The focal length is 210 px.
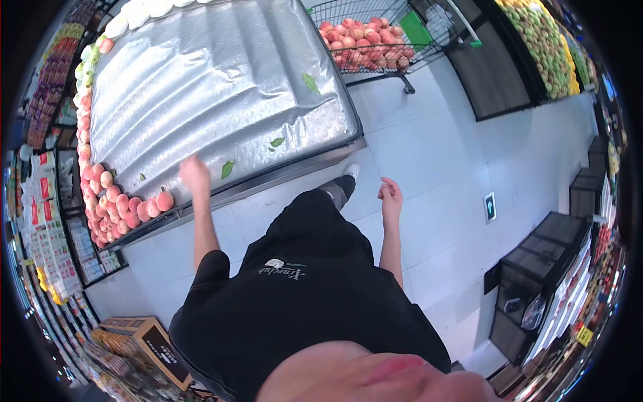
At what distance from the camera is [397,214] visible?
550 millimetres

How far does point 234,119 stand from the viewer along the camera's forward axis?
1.928 feet

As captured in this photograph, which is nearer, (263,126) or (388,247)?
(388,247)

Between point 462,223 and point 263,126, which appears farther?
point 462,223

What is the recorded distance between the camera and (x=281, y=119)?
621 mm

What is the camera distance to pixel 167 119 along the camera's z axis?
1.728 ft

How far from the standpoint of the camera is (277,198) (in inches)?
65.70

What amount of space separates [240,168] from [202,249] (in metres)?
0.312

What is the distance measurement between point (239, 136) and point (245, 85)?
17.5cm

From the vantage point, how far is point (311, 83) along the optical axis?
2.031ft

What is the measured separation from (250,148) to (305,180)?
3.262 feet

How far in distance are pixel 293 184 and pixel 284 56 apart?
3.765 feet

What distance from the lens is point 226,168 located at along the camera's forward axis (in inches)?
25.70

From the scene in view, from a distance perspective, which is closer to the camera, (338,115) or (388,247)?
(388,247)

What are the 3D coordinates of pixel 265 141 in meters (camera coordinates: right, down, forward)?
(-0.177, -0.191, 0.644)

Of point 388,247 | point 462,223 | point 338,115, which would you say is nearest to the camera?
point 388,247

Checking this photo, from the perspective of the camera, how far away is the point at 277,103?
58.6 centimetres

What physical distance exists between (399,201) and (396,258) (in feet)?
0.522

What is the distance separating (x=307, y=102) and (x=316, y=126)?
8.5 cm

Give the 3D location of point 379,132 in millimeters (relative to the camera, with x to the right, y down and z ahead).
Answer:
(517, -571, 1663)

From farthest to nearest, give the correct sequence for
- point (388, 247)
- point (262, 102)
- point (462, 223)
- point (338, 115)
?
point (462, 223), point (338, 115), point (262, 102), point (388, 247)

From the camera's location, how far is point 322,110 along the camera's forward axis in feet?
2.092

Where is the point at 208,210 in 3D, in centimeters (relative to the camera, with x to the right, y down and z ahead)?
(-28.2, 3.1, 47.5)
